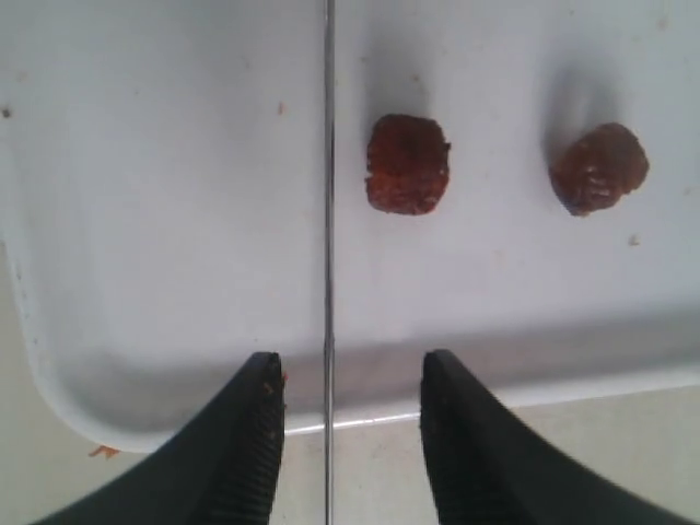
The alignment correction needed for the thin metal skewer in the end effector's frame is 6 millimeters left and 75 millimeters up.
